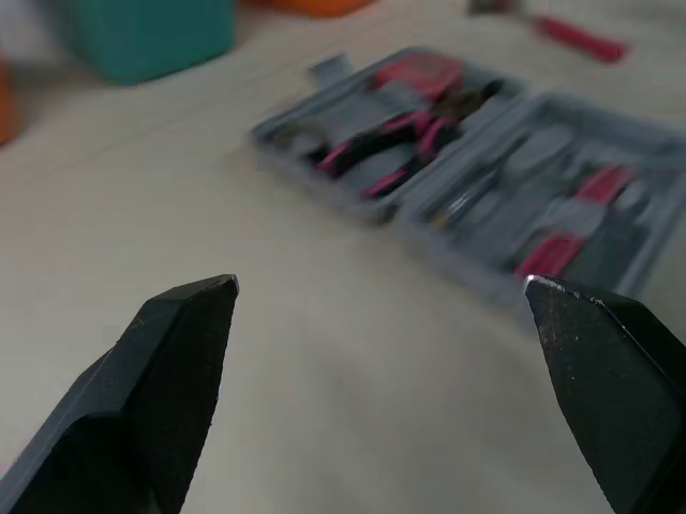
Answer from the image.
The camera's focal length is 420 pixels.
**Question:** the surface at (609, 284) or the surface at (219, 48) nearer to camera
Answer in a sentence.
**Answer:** The surface at (609, 284) and the surface at (219, 48) differ in depth, and the closer of them is the surface at (609, 284).

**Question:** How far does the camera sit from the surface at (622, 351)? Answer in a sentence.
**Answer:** Relative to the camera, the surface at (622, 351) sits at a depth of 6.7 centimetres.

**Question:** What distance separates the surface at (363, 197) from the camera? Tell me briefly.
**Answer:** The surface at (363, 197) sits 25.1 centimetres from the camera.

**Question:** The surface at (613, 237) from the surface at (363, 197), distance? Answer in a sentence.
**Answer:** Between the surface at (613, 237) and the surface at (363, 197), the distance is 14.1 centimetres.

